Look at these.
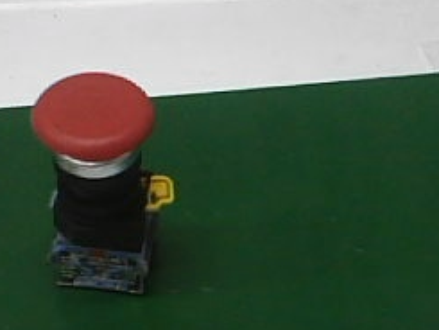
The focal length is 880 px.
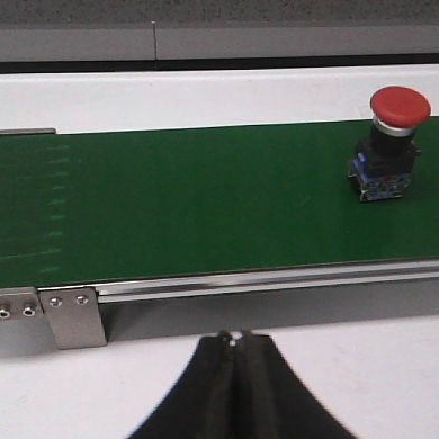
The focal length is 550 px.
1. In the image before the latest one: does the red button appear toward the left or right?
left
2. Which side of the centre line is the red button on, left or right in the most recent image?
right
